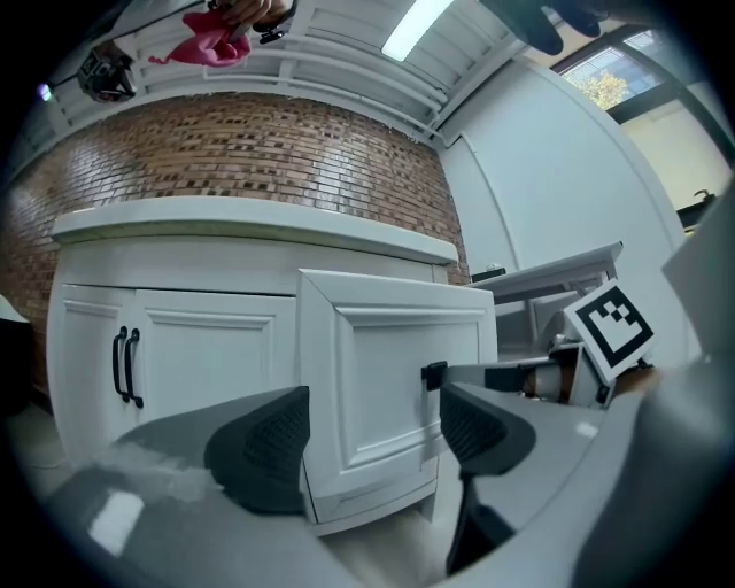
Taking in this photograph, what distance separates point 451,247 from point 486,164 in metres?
1.226

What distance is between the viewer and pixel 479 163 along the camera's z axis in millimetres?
996

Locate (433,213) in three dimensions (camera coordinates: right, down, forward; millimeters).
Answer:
(454, -574, 1112)

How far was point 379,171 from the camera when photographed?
1009mm

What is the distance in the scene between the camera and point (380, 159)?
3.422ft

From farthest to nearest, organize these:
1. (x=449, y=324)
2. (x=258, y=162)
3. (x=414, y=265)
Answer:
(x=258, y=162), (x=414, y=265), (x=449, y=324)

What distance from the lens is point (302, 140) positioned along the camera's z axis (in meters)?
0.845

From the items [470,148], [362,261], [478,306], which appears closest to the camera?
[478,306]

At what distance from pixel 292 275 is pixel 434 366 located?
24.3 centimetres

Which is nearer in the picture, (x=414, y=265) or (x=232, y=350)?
(x=232, y=350)

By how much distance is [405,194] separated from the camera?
1049mm

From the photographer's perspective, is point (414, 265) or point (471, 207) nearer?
point (414, 265)

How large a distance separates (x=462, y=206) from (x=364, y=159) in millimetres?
812

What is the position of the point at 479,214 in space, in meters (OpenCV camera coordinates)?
(0.791, -0.576, 1.054)

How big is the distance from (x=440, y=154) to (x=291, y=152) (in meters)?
1.364

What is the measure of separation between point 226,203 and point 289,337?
0.232 meters

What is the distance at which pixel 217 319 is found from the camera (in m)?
0.207

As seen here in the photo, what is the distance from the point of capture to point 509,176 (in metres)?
0.831

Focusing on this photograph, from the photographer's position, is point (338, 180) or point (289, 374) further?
point (338, 180)

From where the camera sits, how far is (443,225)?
3.692 feet

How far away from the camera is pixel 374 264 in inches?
13.11

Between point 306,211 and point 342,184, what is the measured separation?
31.26 inches

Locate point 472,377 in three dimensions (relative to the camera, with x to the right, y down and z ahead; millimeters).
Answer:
(92, 74, 132)
